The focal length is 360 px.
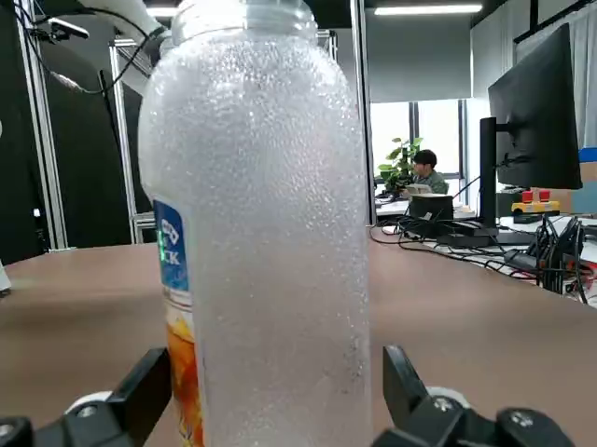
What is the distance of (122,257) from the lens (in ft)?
3.39

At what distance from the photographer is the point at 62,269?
2.994 ft

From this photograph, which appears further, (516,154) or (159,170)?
(516,154)

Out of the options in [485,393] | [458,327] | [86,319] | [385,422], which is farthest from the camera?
[86,319]

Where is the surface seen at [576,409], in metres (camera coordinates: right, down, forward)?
(0.201, 0.135, 0.262)

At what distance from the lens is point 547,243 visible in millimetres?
584

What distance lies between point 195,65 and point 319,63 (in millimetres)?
40

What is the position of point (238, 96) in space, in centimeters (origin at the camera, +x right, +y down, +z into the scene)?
(-1.8, -3.8, 10.7)

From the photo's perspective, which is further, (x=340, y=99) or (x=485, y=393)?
(x=485, y=393)

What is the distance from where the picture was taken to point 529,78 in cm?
81.6

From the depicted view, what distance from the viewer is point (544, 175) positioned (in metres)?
0.79

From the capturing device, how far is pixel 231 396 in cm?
11.6

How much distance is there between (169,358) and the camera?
0.449 feet

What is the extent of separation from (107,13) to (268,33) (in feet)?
1.93

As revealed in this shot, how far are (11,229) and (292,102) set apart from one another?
1.86m

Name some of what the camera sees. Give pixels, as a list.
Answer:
- clear plastic bottle [259, 224]

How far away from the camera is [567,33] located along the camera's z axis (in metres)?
0.68
